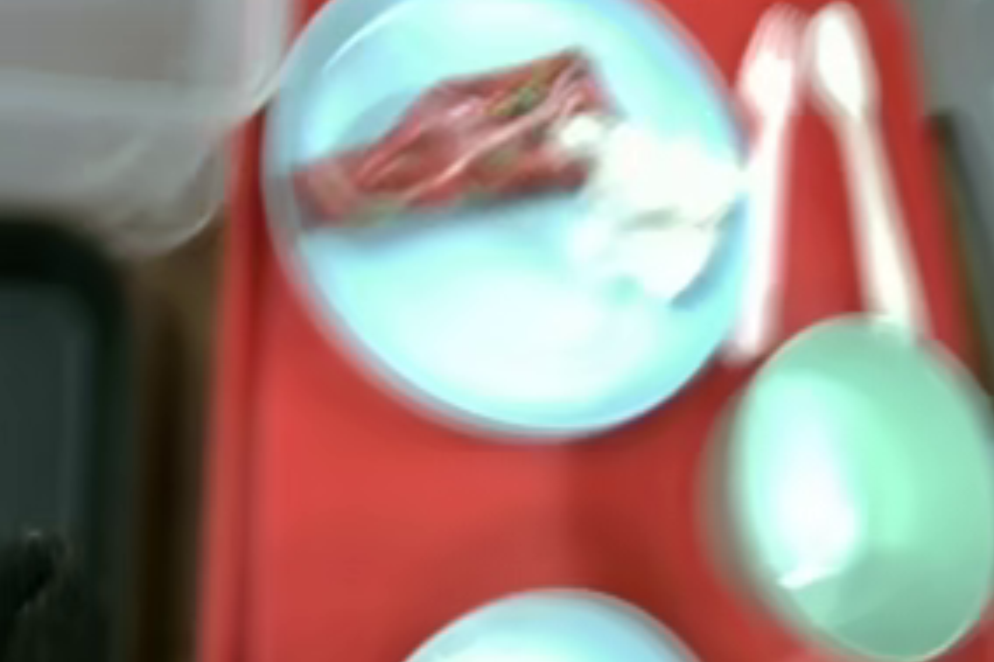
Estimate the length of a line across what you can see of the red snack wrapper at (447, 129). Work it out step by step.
Real size ~ 4.3 cm
Edge pixels: (437, 87), (466, 206)
Apparent size = sqrt((466 - 437)**2 + (206 - 87)**2) = 122 px
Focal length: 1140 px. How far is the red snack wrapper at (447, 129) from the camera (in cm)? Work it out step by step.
Distance from the camera = focal length * real size / apparent size = 1140 * 4.3 / 122 = 40.2 cm
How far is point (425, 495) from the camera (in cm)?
36.7
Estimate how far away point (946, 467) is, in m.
0.44
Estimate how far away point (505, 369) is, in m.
0.39
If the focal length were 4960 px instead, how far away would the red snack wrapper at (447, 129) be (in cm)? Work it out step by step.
Distance from the camera = focal length * real size / apparent size = 4960 * 4.3 / 122 = 174.8 cm
